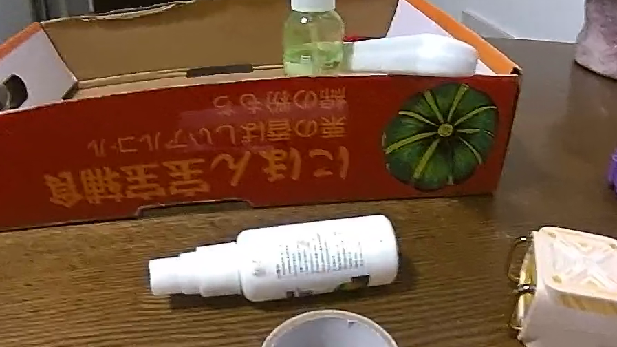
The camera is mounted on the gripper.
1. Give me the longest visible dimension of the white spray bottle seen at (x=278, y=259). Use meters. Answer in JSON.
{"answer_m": 0.096}
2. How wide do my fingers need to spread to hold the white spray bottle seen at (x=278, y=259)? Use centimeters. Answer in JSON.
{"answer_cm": 2.8}
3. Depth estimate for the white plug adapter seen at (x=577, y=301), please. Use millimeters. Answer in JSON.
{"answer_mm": 165}
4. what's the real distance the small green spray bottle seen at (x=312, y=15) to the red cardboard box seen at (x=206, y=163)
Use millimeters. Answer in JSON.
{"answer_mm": 91}
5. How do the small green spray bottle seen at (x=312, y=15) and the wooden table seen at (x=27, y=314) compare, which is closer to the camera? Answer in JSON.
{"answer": "wooden table"}
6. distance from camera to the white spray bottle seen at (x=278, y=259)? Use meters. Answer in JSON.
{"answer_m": 0.189}
